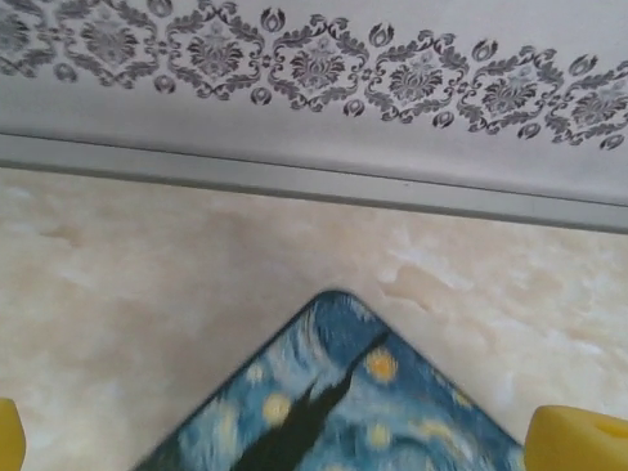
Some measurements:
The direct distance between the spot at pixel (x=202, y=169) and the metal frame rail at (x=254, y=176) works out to 3.5 cm.
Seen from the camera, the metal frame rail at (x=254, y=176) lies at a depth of 34.4 cm.
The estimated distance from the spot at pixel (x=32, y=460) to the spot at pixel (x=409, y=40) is 29.3 cm.
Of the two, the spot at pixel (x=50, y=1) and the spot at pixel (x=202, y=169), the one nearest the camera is the spot at pixel (x=50, y=1).
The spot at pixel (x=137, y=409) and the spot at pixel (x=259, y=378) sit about 9.4 cm from each other.
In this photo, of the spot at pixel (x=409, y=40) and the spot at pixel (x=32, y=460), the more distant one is the spot at pixel (x=409, y=40).
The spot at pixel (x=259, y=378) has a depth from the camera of 19.9 cm.
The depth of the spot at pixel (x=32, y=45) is 27.9 cm.
